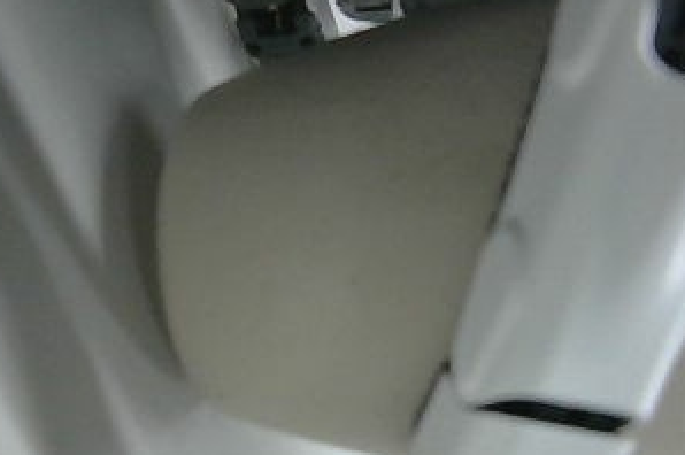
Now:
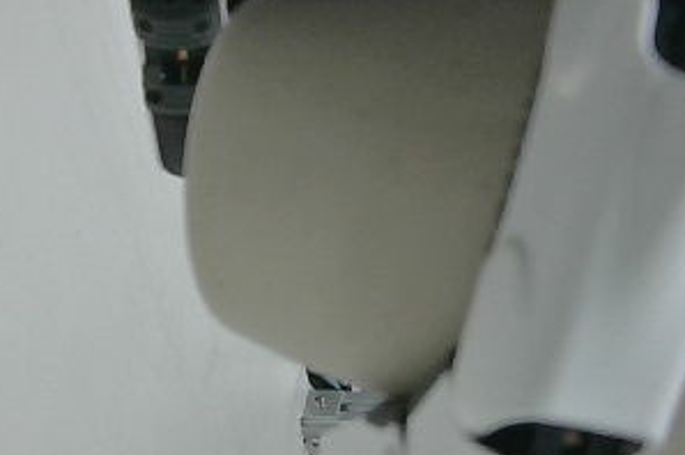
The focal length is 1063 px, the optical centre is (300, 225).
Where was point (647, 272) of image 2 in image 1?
moved
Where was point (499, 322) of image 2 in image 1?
moved
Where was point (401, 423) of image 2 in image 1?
on the gripper
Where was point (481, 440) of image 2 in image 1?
on the gripper
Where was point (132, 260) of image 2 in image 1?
out of view
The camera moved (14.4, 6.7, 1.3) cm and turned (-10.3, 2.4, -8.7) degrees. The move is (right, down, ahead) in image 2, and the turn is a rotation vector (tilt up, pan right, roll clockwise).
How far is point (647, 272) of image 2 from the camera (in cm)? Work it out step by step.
In image 1: it moved, so can't triangulate
Depth ~ 8.2 cm
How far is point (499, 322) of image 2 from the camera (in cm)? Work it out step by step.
In image 1: it moved, so can't triangulate
Depth ~ 8.9 cm
